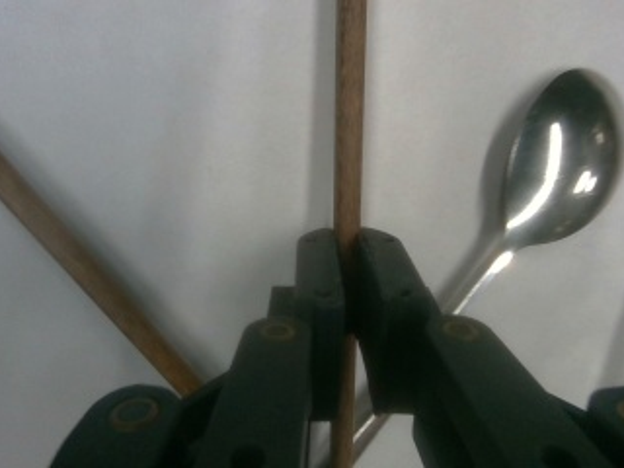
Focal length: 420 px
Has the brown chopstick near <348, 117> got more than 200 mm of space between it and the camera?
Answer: nope
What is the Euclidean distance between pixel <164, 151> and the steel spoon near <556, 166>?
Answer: approx. 108 mm
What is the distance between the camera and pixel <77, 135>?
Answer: approx. 100 mm
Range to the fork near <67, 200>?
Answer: There isn't a fork in this view.
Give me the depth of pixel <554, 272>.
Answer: approx. 129 mm
